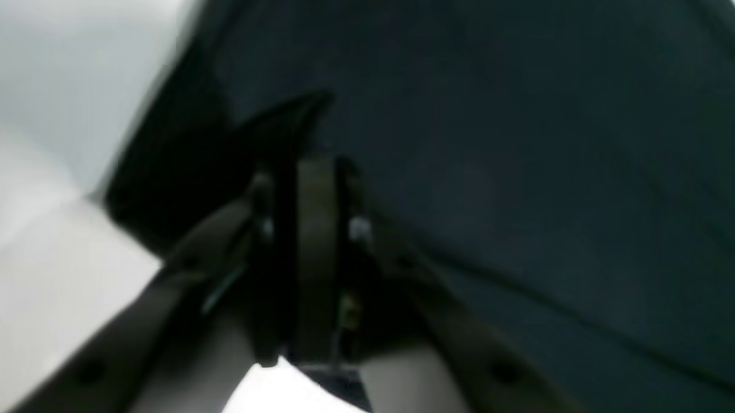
<question>Let me know the depth of pixel (130, 340). [cm] Digits only.</question>
<answer>6.4</answer>
<question>Which is farther from the spot the photo was taken from, pixel (39, 213) or pixel (566, 333)?</question>
<answer>pixel (566, 333)</answer>
<question>If I'm looking through this camera, how far away is pixel (108, 110) in cm? Digits only.</question>
<answer>16.4</answer>
